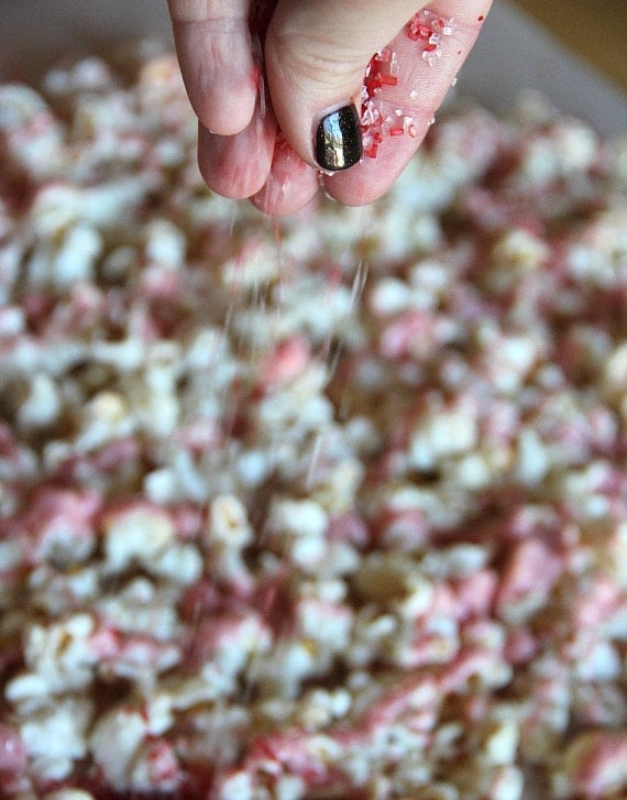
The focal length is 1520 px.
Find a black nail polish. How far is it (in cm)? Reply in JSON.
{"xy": [339, 140], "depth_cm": 33.2}
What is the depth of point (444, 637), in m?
0.402
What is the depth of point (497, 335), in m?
0.476
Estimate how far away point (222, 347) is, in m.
0.458
